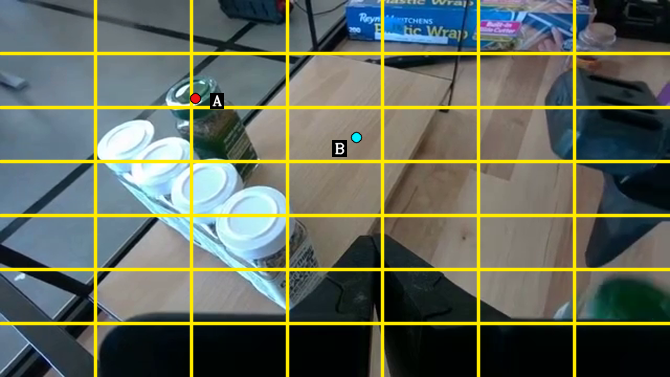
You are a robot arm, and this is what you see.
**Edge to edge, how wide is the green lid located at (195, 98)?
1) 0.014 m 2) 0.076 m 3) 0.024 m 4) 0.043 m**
4

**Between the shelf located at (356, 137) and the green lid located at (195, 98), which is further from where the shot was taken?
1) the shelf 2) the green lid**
1

